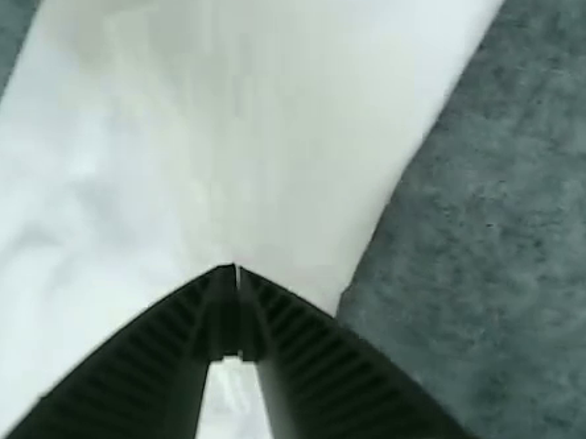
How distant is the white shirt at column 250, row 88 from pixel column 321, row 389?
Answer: Pixel column 321, row 389 and the white shirt at column 250, row 88 sit about 12.1 cm from each other.
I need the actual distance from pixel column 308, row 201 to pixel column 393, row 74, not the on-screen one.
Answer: Going straight from pixel column 308, row 201 to pixel column 393, row 74 covers 5.0 cm.
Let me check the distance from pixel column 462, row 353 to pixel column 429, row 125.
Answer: Pixel column 462, row 353 and pixel column 429, row 125 sit about 8.4 cm from each other.
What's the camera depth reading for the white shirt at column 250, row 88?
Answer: In camera coordinates, the white shirt at column 250, row 88 has a depth of 19.4 cm.
